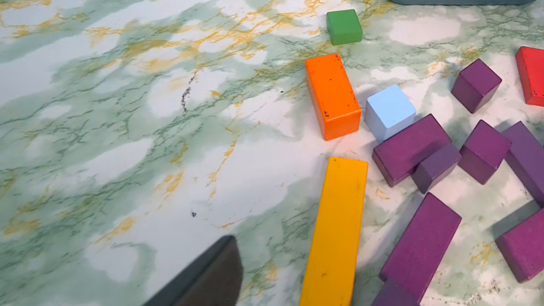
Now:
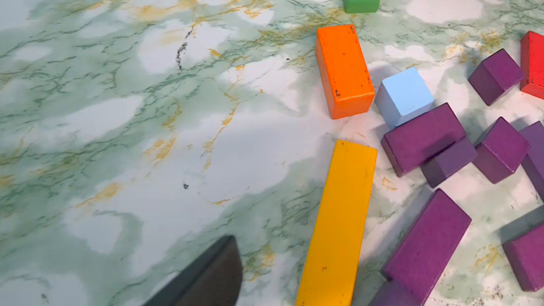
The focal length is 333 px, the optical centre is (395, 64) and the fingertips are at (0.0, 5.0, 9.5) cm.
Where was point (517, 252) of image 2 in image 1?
[508, 245]
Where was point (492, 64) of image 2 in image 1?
[470, 74]
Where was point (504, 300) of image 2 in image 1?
[501, 293]
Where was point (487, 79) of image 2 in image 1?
[467, 88]
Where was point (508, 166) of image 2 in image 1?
[492, 164]
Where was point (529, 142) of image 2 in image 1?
[511, 141]
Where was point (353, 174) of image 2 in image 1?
[346, 187]
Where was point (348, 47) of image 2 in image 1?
[334, 73]
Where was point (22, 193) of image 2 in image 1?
[48, 234]
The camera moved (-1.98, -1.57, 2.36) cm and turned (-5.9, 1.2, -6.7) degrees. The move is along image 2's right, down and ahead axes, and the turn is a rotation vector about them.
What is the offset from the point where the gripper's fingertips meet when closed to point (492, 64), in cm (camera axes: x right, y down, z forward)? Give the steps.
Same point in image 1: (470, 74)
Lens distortion: small
Corrected for the turn = (470, 74) rotated by (5.9, -1.2, 6.7) degrees = (463, 48)
Disparity in x = 463 − 492 = -29 px
Pixels from centre = 463 − 395 = 68 px
Depth = (focal length × move right − pixels from centre × move ahead) ÷ disparity = (333 × (-1.98) − 68 × 2.36) ÷ (-29) = (-659.34 − 160.48) ÷ (-29) = -819.82 ÷ (-29) = 28.3 cm
Right of the camera = (x − centre x) × depth ÷ focal length = (492 − 395) × 28.3 ÷ 333 = 8.2 cm
Down from the camera = (y − centre y) × depth ÷ focal length = (64 − 64) × 28.3 ÷ 333 = 0.0 cm
Offset = (right, down, depth) − fingertips = (8.2, 0.0, 28.3) − (0.0, 5.0, 9.5) = (8.2, -5.0, 18.8) cm
Between the fingers? no
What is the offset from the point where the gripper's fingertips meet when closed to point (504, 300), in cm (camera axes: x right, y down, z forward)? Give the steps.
Same point in image 1: (501, 293)
Lens distortion: small
Corrected for the turn = (501, 293) rotated by (5.9, -1.2, 6.7) degrees = (463, 254)
Disparity in y = 254 − 300 = -46 px
Pixels from centre = 254 − 64 = 190 px
Depth = (focal length × move down − pixels from centre × move ahead) ÷ disparity = (333 × (-1.57) − 190 × 2.36) ÷ (-46) = (-522.81 − 448.4) ÷ (-46) = -971.21 ÷ (-46) = 21.1 cm
Right of the camera ≈ 6.9 cm
Down from the camera ≈ 14.1 cm
Offset = (right, down, depth) − fingertips = (6.9, 14.1, 21.1) − (0.0, 5.0, 9.5) = (6.9, 9.1, 11.6) cm
Between the fingers? no
